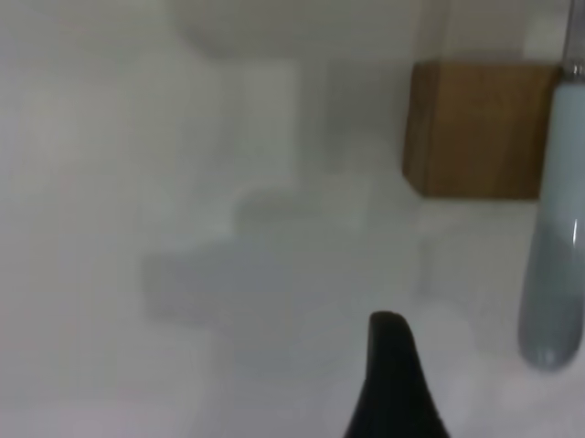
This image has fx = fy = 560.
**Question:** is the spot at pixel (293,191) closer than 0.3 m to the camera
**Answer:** yes

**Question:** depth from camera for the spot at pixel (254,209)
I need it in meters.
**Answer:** approximately 0.178 m

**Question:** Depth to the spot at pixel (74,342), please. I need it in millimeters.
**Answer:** approximately 190 mm

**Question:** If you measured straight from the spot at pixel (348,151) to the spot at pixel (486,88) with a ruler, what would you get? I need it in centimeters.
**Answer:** approximately 5.0 cm

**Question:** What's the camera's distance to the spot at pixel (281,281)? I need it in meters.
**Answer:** approximately 0.184 m

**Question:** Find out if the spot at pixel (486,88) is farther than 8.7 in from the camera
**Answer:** no

